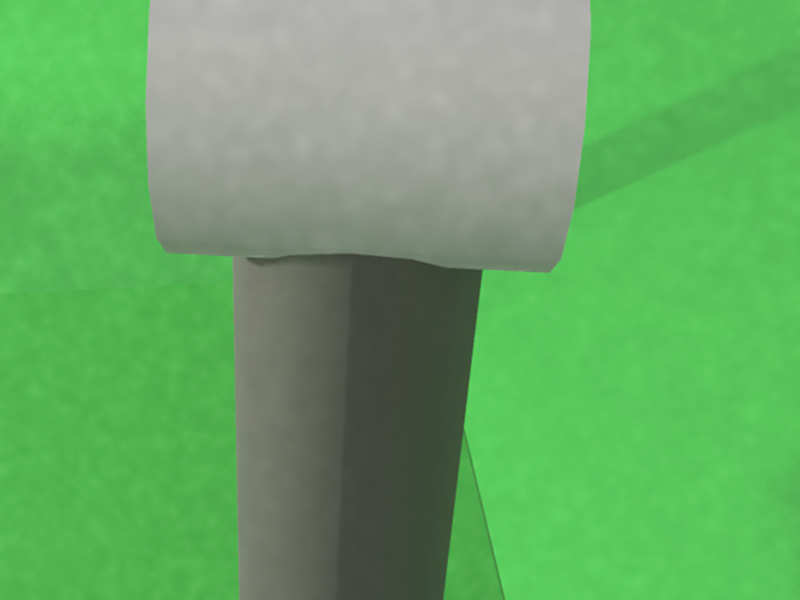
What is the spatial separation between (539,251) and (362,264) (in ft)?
0.160

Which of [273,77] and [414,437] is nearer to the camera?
[273,77]

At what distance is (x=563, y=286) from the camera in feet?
6.953

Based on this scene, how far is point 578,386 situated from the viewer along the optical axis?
196.7 cm

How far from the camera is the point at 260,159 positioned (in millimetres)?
358

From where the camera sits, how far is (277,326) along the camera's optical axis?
41.6 centimetres

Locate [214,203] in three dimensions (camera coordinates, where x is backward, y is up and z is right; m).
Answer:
(-0.367, 0.025, -0.048)

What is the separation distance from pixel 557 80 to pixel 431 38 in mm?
33

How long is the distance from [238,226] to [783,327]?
1.808 metres

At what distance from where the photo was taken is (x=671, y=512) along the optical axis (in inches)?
71.28

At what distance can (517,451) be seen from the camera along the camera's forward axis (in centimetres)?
187.2

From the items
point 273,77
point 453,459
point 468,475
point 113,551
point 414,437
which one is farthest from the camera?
point 468,475

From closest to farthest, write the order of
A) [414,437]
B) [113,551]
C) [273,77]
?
1. [273,77]
2. [414,437]
3. [113,551]

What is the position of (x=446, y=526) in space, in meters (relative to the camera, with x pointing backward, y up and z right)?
(-0.492, -0.078, 0.016)

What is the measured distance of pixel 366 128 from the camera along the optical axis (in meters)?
0.354

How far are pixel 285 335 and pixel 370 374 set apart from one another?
0.089 feet

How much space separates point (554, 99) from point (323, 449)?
0.142 m

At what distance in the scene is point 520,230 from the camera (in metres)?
0.373

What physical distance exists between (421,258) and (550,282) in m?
1.746

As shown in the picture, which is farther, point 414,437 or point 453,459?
point 453,459

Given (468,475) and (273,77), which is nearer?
(273,77)

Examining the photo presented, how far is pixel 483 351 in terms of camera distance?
2.007m

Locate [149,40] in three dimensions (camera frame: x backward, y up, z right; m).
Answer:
(-0.349, 0.063, -0.061)
